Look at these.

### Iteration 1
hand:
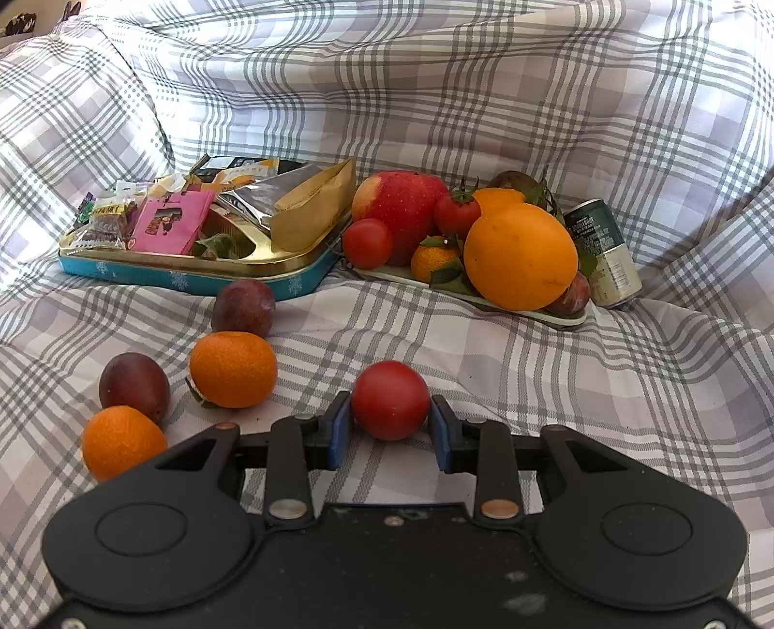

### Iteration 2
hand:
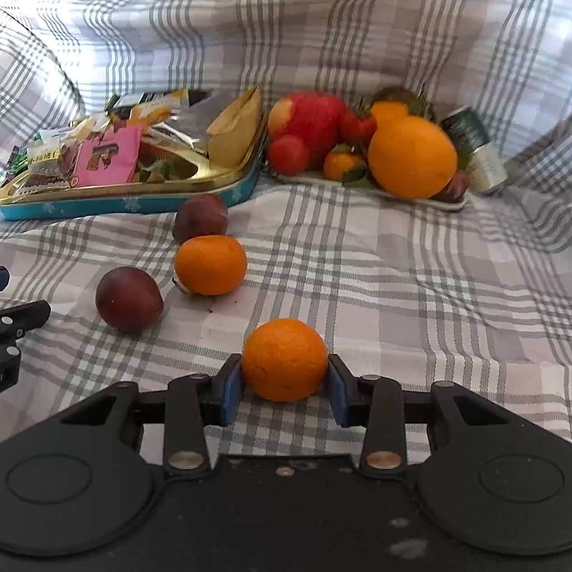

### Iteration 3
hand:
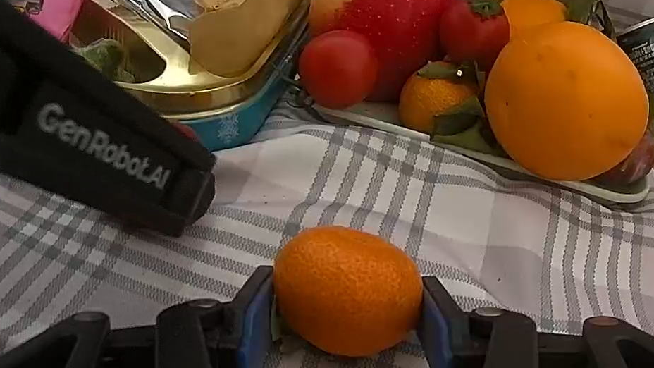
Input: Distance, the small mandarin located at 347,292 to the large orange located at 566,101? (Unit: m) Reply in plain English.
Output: 0.123 meters
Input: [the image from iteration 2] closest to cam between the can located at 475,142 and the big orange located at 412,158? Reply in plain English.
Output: The big orange is the nearer one.
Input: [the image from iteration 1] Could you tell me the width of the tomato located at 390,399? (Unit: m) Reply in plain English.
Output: Approximately 0.030 meters.
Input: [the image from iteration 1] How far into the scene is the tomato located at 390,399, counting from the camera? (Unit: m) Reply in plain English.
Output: Around 0.127 meters.
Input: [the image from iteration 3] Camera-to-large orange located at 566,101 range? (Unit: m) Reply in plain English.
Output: The depth is 0.193 meters.
